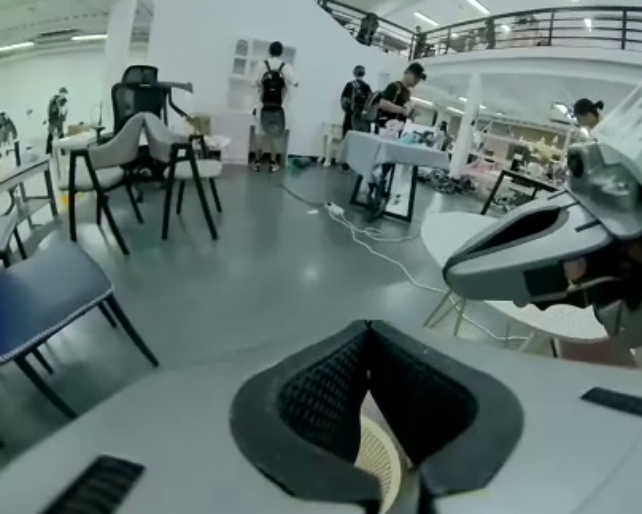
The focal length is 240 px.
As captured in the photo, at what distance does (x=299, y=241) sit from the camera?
1799mm

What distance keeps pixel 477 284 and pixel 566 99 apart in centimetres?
622.3

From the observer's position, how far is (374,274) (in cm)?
154.3

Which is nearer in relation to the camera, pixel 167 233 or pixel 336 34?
pixel 167 233

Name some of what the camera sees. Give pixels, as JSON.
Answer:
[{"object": "trash can", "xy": [377, 460]}]

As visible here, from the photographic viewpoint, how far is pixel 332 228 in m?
2.029

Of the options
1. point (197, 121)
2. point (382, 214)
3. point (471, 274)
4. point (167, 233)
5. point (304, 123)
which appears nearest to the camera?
point (471, 274)

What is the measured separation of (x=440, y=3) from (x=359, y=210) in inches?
323.42

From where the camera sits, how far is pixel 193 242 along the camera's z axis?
5.251 ft

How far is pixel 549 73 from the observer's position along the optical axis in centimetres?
207.9

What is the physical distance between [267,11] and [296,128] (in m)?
2.004

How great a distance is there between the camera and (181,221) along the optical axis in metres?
1.807

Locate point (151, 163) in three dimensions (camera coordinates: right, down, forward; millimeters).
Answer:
(-1906, -927, 2318)

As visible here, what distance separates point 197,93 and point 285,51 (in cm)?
153.6

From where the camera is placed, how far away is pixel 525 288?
116 millimetres

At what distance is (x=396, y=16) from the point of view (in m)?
5.503

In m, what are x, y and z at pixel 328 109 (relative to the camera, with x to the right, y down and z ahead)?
(0.056, -2.639, 3.808)

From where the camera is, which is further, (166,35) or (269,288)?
(166,35)
